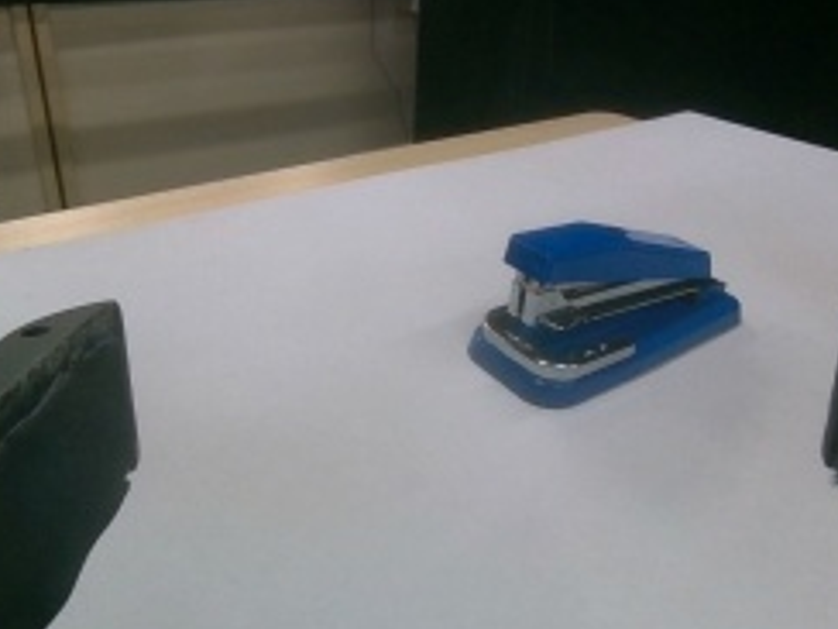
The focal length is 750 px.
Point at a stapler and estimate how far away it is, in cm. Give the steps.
Position in the image: (616, 300)
Edges: (472, 356), (693, 245)
Apparent size = sqrt((693 - 472)^2 + (356 - 245)^2) = 247 px
True size ≈ 11.1 cm
Distance = focal length * true size / apparent size = 750 * 11.1 / 247 = 33.7 cm
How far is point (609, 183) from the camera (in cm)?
52.8
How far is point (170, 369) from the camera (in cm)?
30.0
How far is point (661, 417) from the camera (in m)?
0.29
